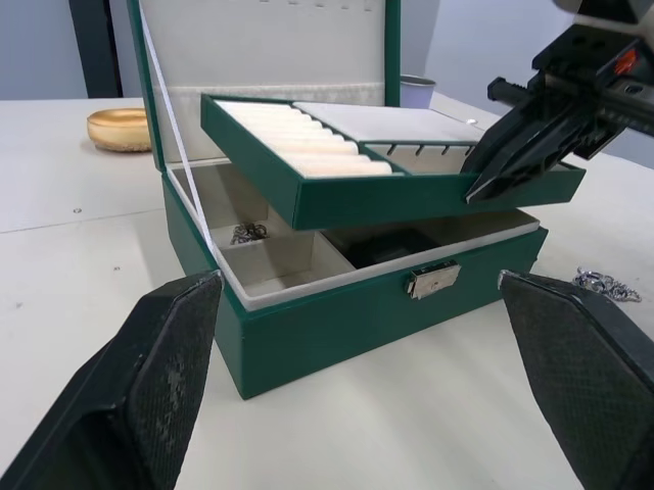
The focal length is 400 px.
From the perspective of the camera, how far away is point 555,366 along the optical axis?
7.8 cm

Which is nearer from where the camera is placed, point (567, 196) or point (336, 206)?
point (336, 206)

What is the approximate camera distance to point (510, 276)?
0.09m

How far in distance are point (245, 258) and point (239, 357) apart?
87 millimetres

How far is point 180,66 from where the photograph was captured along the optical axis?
0.976 ft

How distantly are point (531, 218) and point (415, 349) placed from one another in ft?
0.41

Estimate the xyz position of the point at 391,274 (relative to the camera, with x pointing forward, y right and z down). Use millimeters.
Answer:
(215, 35, 16)

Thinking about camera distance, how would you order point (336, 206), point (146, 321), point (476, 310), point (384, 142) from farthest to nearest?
point (476, 310)
point (384, 142)
point (336, 206)
point (146, 321)

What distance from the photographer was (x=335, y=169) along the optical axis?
7.71 inches

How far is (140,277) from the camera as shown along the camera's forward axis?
280 mm

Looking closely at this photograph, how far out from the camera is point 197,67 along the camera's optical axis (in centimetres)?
30.4

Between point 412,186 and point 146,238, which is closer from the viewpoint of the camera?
point 412,186

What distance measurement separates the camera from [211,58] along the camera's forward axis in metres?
0.31

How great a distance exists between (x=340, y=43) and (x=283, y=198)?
24.5 centimetres

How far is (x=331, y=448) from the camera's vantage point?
0.620 feet

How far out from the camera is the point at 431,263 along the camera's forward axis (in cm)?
22.8

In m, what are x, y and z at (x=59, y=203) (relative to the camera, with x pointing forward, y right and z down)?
(0.352, -0.232, -0.035)

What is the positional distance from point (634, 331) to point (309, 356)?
164mm

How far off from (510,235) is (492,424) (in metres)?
0.12

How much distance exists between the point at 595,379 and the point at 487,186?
0.16 metres

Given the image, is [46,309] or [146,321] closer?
[146,321]

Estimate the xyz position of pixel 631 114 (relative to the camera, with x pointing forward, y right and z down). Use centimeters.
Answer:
(19.3, 14.6, -6.2)

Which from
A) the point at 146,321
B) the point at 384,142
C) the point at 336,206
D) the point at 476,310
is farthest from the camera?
the point at 476,310
